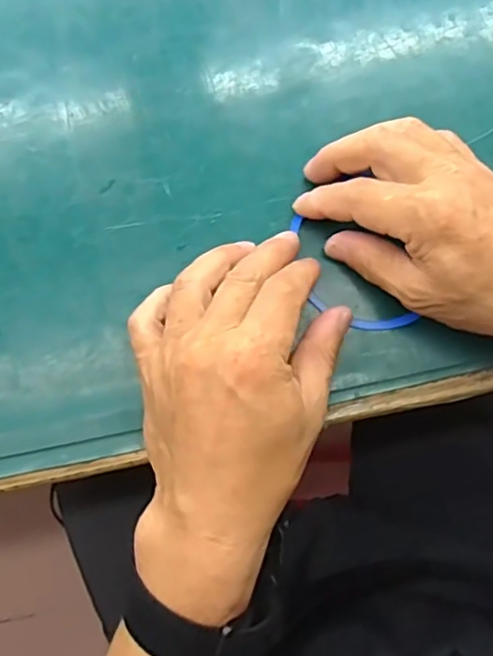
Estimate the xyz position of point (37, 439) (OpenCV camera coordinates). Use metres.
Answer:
(-0.112, 0.059, 0.333)

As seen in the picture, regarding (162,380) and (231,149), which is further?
(231,149)

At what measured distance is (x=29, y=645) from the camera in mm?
1084

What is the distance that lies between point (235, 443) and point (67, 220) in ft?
0.55

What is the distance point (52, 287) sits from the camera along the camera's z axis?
345 mm

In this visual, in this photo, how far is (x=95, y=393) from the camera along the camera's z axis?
0.34 meters

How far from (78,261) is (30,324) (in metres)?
0.04

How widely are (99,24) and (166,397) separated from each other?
0.24m

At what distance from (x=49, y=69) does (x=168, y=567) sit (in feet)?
0.94

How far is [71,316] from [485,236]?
222 millimetres

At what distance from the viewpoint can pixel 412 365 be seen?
0.34 meters

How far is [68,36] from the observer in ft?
1.19

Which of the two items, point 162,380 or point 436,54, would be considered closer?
point 162,380

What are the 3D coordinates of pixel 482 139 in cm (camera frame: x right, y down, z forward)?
(14.1, -11.3, 35.3)

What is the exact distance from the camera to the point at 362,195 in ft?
0.97

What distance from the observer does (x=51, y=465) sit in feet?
1.09

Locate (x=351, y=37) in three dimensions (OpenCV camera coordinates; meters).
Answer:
(0.065, -0.180, 0.359)

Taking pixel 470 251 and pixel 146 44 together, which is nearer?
pixel 470 251

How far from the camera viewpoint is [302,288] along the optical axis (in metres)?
0.30

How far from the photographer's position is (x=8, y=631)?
42.50 inches

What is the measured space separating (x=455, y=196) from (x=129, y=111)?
19.7 centimetres
